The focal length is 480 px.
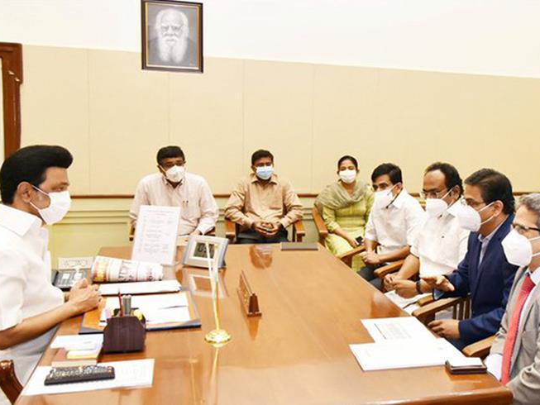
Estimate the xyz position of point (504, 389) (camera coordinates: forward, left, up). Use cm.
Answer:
(123, -59, -48)

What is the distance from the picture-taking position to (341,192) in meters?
4.34

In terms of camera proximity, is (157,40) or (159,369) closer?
(159,369)

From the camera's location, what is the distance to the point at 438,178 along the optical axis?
274cm

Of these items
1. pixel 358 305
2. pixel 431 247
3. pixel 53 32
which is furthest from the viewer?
pixel 53 32

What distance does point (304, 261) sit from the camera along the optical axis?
254 cm

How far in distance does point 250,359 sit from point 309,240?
353 cm

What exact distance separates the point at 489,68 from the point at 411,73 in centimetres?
98

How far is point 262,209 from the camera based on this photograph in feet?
14.1

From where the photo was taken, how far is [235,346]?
4.73ft

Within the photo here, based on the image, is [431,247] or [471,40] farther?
[471,40]

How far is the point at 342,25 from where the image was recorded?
15.7 feet

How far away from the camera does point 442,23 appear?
5088 millimetres

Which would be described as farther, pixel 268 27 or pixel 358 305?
pixel 268 27

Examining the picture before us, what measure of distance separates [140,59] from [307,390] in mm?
3752

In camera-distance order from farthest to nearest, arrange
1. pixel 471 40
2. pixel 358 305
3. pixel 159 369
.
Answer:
pixel 471 40
pixel 358 305
pixel 159 369

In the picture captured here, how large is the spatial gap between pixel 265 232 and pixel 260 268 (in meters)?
1.60

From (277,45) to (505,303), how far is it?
11.2 ft

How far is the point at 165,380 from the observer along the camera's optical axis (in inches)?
48.2

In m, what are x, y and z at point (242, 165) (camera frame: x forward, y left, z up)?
(4.57, 0.26, 0.35)

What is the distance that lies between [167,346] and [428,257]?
73.8 inches

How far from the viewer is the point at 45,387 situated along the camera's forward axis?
117cm

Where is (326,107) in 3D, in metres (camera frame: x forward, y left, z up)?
(4.72, -0.55, 0.94)
